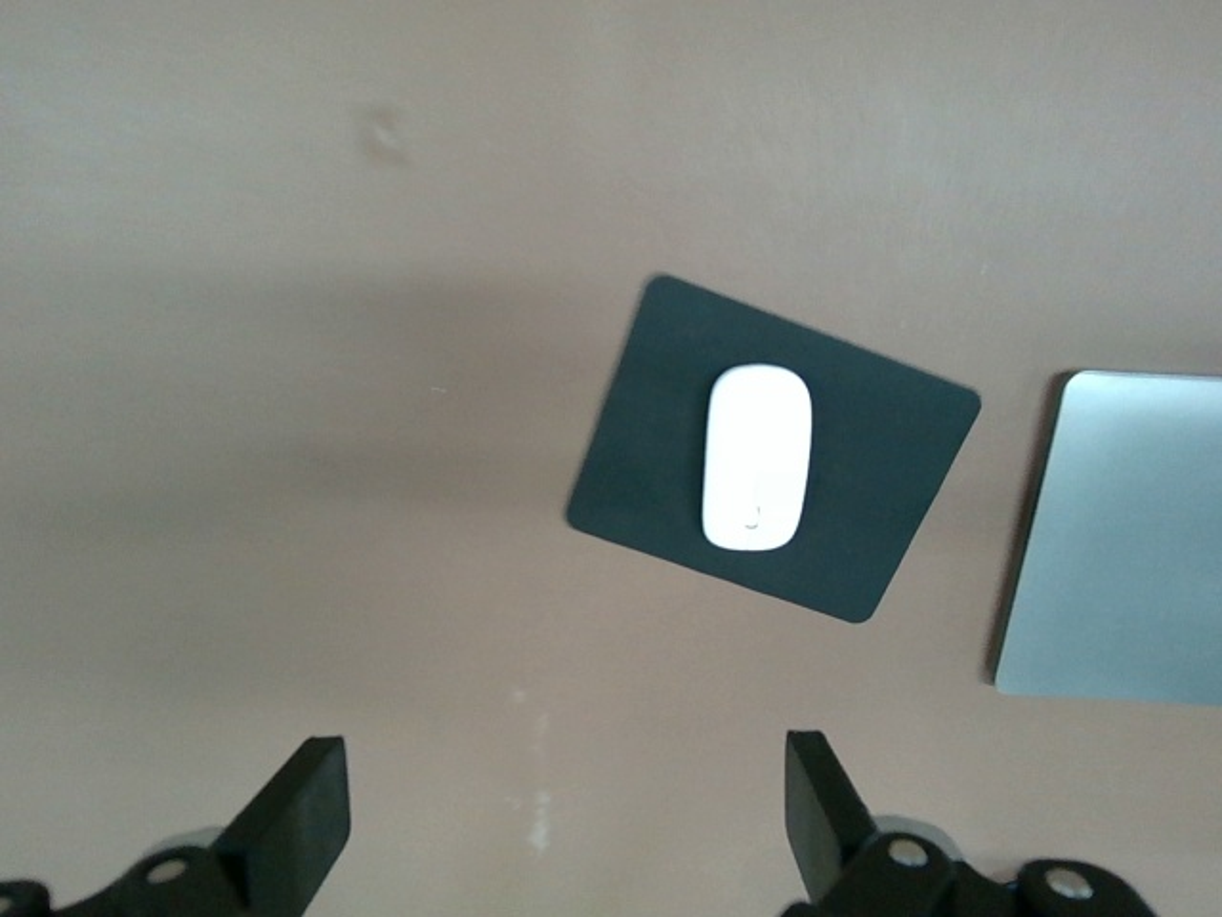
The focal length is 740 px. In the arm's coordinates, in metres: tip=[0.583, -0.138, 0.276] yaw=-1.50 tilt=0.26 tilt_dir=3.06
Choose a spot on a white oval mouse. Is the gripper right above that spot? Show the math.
White oval mouse: pixel (757, 444)
Where the gripper would land: (617, 407)
Gap right in the image ≈ 0.079 m
Gap up in the image ≈ -0.017 m
Image right, in the arm's axes = (cos(yaw), sin(yaw)) = (cos(-1.50), sin(-1.50)) = (0.071, -0.997)
Image up, in the arm's axes = (-sin(yaw), cos(yaw)) = (0.997, 0.071)
Move = gap right * image right + gap up * image up = 0.079 * (0.071, -0.997) + (-0.017) * (0.997, 0.071) = (-0.011, -0.080) m
Target = tip + move = (0.583, -0.138) + (-0.011, -0.080) = (0.572, -0.218) m
Length of the move = sqrt((-0.011)^2 + (-0.080)^2) = 0.081 m
Lined up (within 0.02 m)? 0.081 >= 0.02, so no
